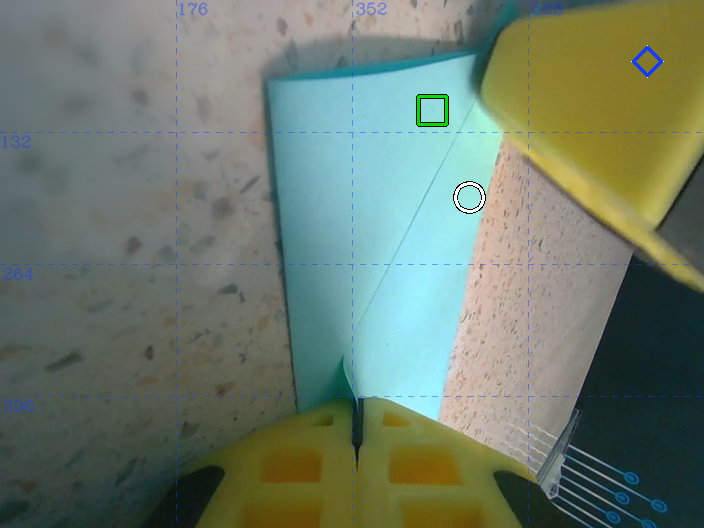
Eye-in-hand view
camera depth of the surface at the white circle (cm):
10.5
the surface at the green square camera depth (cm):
8.0
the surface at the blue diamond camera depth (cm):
6.4
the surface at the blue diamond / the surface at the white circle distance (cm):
4.6
